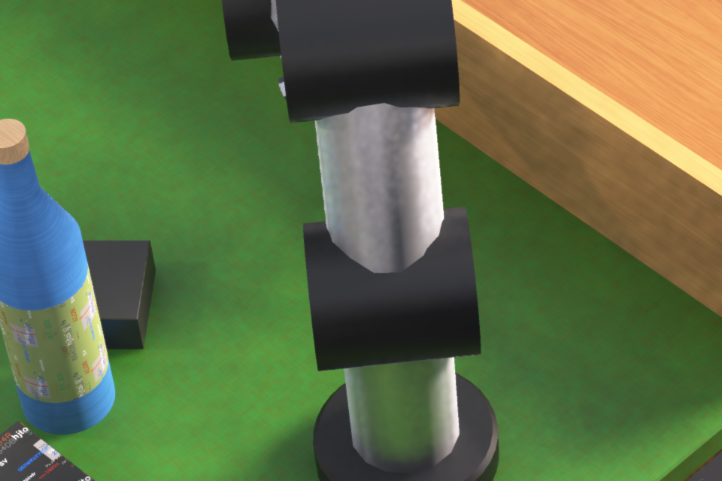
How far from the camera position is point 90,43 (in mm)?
2410

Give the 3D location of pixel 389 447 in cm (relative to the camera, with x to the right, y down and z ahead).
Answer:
(2.1, 15.6, 198.2)

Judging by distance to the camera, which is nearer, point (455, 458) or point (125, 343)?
point (455, 458)

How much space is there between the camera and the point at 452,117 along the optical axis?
7.503 feet

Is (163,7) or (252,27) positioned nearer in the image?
(252,27)

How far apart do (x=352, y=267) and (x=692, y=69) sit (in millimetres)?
1741

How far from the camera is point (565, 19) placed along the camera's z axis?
11.842 feet

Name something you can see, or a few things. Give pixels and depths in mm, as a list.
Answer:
- bottle [47,301]: 1983 mm

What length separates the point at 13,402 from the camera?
2124 mm

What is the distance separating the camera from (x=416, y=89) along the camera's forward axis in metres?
1.792

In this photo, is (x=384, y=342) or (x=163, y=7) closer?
(x=384, y=342)

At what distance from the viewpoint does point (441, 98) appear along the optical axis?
1.804 m

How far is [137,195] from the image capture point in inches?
89.49

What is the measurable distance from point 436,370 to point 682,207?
27.9 cm

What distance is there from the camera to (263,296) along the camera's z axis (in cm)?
218.3

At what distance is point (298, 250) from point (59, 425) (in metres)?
0.264

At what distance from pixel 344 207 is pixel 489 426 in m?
0.270

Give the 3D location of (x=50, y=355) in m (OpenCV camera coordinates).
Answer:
(-0.239, 0.088, 2.026)
